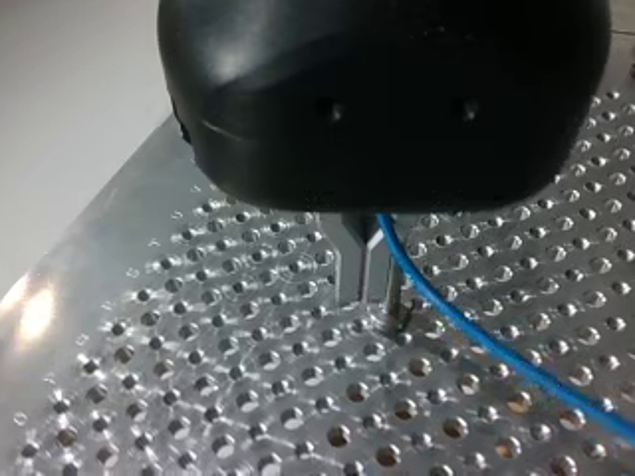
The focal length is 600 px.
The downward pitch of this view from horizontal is 50 degrees.
